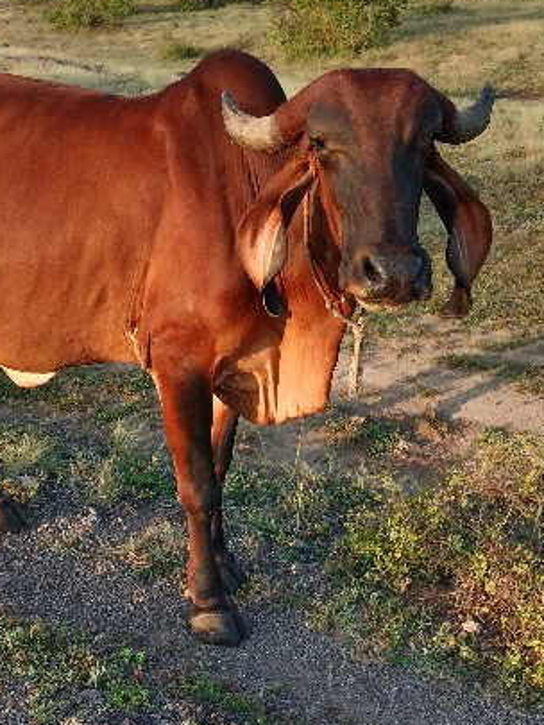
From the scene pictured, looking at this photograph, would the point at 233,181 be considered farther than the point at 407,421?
No

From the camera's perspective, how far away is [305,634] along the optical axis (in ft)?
16.0

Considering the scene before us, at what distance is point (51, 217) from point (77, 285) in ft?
0.92

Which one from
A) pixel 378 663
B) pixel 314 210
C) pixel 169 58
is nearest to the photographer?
pixel 314 210

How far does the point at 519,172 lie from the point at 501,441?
7.63 meters

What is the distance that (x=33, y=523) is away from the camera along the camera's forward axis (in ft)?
18.2

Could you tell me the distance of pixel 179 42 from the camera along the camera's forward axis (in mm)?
27454

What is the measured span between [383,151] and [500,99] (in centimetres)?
1639

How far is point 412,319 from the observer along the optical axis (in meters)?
9.61

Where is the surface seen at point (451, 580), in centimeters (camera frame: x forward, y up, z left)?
(526, -98, -80)

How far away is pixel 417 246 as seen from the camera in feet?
11.5

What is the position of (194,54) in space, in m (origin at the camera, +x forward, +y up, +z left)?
(26.09, 6.94, 1.75)

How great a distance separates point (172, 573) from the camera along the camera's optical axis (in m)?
5.20

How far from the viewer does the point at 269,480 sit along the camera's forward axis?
6.29 m

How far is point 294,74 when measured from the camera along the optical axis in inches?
880

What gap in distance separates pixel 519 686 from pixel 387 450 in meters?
2.58

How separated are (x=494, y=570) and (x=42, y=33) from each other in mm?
30163

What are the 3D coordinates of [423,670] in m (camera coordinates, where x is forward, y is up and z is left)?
(4.72, -1.23, -0.61)

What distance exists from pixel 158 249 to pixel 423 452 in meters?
3.22

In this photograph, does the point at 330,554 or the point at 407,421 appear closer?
the point at 330,554

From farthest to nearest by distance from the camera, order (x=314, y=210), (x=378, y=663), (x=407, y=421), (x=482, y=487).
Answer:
(x=407, y=421), (x=482, y=487), (x=378, y=663), (x=314, y=210)

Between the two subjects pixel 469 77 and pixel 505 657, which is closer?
pixel 505 657

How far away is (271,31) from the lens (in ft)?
81.7
